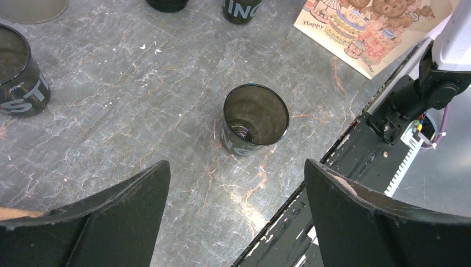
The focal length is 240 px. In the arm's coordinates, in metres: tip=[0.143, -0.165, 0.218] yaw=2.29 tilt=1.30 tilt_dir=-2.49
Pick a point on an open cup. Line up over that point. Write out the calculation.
Open cup: at (255, 119)
Spot straight below the gripper: (201, 206)
Offset right in the picture ≈ 0.076 m
Offset up in the picture ≈ 0.131 m
Picture right, in the arm's axes = (cos(yaw), sin(yaw)) = (cos(2.29), sin(2.29)) = (-0.659, 0.752)
Picture up, in the arm's axes = (-sin(yaw), cos(yaw)) = (-0.752, -0.659)
Move = offset right × picture right + offset up × picture up = 0.076 × (-0.659, 0.752) + 0.131 × (-0.752, -0.659) = (-0.149, -0.029) m
Goal = tip + move = (0.143, -0.165) + (-0.149, -0.029) = (-0.006, -0.194) m
Length of the move = √((-0.149)² + (-0.029)²) = 0.152 m
Lined up to begin with (within 0.02 m)? 0.152 ≥ 0.02, so no
